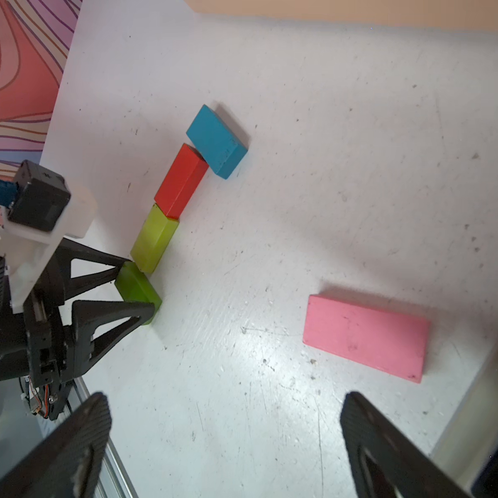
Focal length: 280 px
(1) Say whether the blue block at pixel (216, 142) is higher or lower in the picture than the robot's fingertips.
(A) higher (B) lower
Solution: (A) higher
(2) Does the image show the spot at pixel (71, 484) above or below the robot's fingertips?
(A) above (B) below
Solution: (B) below
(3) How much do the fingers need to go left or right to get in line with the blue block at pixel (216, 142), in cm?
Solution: Left by 1.4 centimeters
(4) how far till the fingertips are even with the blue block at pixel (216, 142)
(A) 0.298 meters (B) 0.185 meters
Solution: (B) 0.185 meters
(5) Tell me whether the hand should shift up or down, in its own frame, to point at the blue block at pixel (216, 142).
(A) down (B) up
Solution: (B) up
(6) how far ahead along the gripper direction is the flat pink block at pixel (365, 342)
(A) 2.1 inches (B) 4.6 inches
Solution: (A) 2.1 inches
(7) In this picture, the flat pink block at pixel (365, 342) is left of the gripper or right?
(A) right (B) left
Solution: (A) right
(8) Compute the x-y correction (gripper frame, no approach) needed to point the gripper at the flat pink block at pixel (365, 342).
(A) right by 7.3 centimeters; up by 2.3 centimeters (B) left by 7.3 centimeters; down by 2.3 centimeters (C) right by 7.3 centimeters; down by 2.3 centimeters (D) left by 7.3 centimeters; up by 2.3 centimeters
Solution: (C) right by 7.3 centimeters; down by 2.3 centimeters
